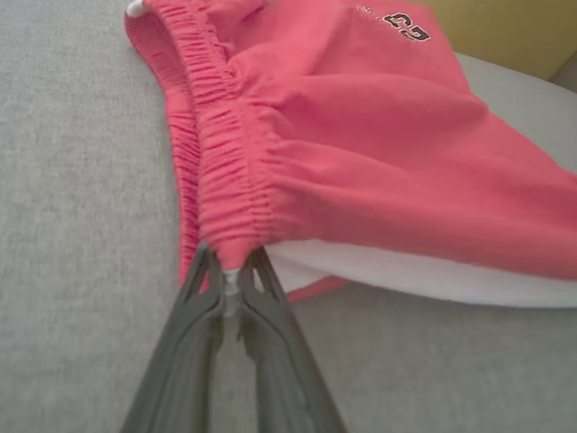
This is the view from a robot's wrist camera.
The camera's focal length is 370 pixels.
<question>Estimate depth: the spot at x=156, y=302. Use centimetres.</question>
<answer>11.6</answer>
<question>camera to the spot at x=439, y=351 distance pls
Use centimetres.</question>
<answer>15.4</answer>
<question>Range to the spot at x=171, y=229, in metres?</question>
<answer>0.133</answer>
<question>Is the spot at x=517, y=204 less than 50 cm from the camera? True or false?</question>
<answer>true</answer>
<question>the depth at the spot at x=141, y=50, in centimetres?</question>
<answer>18.7</answer>
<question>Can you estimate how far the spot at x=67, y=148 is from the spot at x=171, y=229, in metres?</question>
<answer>0.055</answer>
